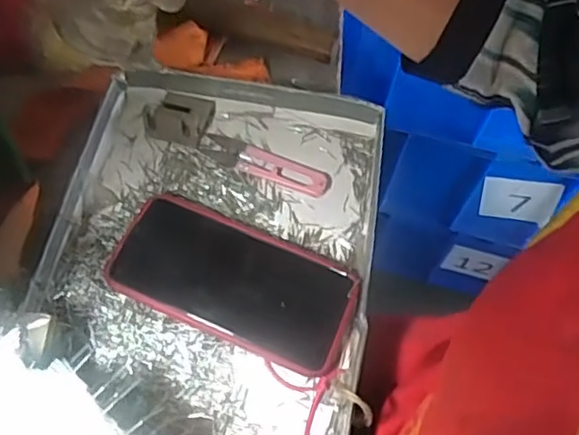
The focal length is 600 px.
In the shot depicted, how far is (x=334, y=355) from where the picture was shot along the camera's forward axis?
405 mm

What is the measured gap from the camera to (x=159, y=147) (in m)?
0.468

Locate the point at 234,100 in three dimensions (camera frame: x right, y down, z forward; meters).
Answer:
(-0.044, -0.093, 0.479)

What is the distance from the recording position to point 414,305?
1.171 m

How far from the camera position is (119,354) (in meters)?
0.384

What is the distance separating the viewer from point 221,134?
48.2cm

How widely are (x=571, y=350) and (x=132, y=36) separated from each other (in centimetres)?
25.2

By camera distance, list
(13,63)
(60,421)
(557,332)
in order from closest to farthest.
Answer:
(557,332) → (60,421) → (13,63)

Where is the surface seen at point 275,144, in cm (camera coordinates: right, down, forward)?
(-1.1, -5.8, 47.3)

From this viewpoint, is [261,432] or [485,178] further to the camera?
[485,178]

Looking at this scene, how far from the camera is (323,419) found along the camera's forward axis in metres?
0.380

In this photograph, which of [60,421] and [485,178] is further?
[485,178]

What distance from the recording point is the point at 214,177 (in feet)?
1.489

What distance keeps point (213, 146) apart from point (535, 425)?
32.3 centimetres

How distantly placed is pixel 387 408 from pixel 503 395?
181mm

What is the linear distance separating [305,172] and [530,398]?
275mm

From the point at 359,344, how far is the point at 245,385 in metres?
0.077

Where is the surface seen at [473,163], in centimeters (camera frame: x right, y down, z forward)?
(24.0, -7.1, 78.5)

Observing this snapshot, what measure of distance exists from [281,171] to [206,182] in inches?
2.28

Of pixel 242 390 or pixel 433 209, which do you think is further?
pixel 433 209

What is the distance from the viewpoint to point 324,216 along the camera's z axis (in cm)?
44.7

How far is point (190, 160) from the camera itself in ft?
1.511

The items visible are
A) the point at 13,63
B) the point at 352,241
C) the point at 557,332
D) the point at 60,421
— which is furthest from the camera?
the point at 352,241
